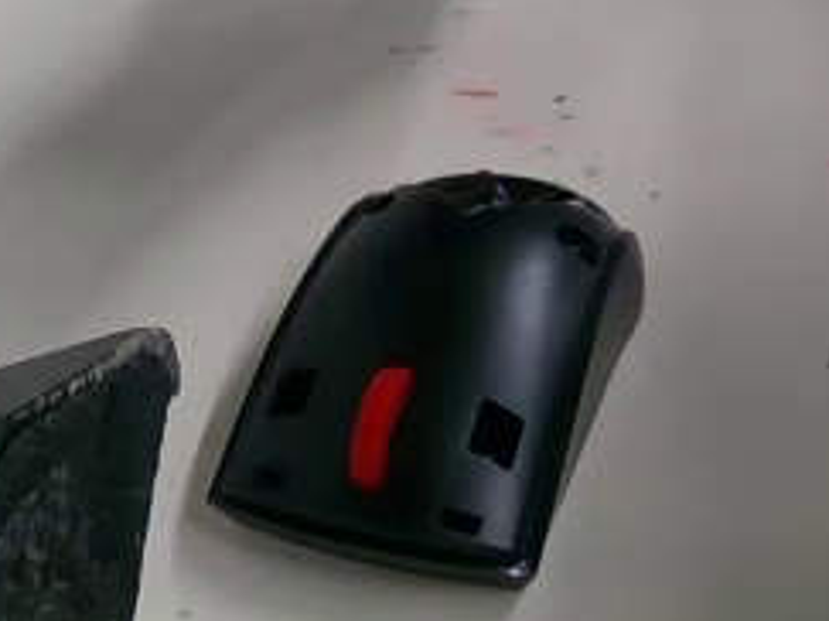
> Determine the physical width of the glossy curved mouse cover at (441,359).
5.8 cm.
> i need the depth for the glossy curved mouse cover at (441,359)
22.8 cm.
